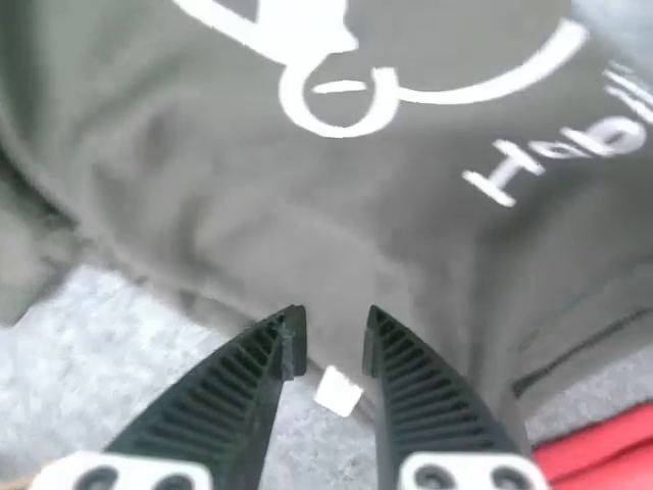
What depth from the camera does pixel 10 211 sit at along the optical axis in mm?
173

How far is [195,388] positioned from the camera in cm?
9.4

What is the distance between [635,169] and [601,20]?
0.051 meters

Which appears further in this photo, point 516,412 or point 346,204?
point 516,412

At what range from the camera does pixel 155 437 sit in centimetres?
8.0

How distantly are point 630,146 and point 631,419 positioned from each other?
12.2 centimetres

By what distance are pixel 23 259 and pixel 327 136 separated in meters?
0.130

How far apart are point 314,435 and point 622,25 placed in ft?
0.660

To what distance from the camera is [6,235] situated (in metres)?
0.177

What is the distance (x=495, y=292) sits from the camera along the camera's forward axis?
18.0cm

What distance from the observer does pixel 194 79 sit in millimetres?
149

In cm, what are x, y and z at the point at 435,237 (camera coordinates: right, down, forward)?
(3.6, -0.3, 17.0)

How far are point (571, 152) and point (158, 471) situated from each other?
0.492 feet

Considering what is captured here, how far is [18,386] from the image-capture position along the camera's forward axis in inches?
8.39

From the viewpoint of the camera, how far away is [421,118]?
5.95 inches

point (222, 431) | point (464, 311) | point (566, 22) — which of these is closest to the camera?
point (222, 431)

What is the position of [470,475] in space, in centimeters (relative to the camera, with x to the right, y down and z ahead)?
(2.1, 3.6, 7.3)

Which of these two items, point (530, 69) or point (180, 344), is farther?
point (180, 344)

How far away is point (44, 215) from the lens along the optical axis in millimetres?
173

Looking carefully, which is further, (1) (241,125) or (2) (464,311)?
(2) (464,311)

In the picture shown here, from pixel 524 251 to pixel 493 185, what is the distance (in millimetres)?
30

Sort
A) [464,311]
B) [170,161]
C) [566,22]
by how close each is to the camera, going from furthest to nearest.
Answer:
[464,311], [170,161], [566,22]

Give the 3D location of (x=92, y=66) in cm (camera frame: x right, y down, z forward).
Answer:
(-7.9, -5.8, 14.9)
